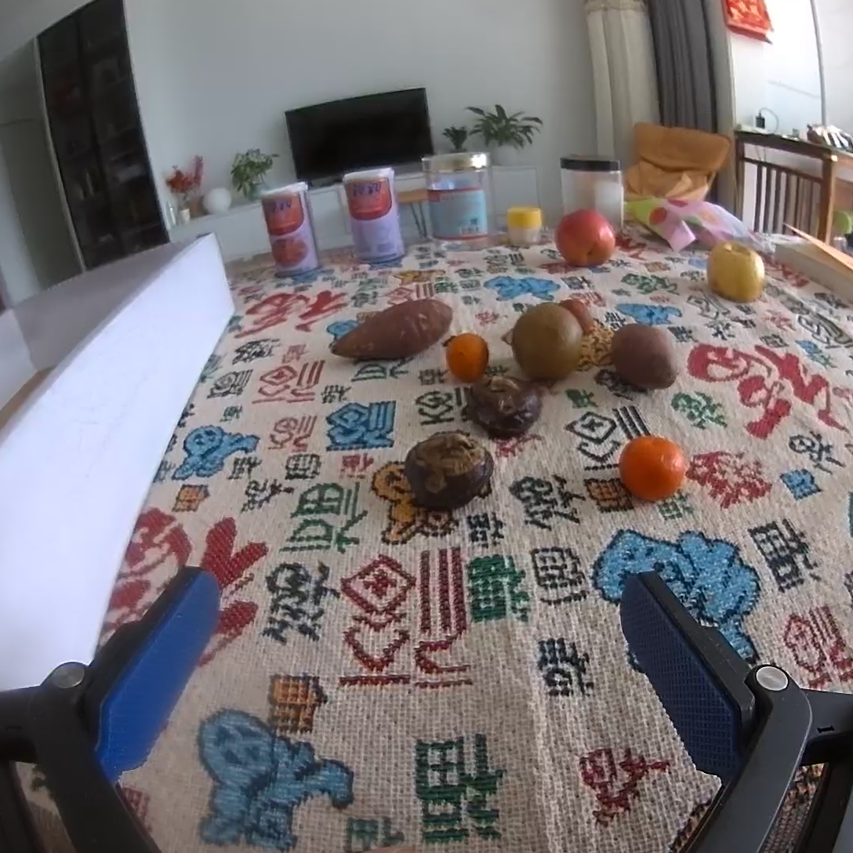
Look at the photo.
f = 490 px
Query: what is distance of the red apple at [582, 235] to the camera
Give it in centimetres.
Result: It's about 47.1 centimetres away.
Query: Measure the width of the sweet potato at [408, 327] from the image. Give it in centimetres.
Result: Something like 3.7 centimetres.
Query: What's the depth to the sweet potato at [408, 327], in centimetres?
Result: Depth: 34.5 centimetres.
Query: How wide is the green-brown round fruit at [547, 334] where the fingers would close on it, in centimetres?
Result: 4.5 centimetres wide.
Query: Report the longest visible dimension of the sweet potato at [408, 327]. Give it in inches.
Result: It measures roughly 3.4 inches.
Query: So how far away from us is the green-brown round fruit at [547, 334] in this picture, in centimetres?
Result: Roughly 29.0 centimetres from the viewpoint.
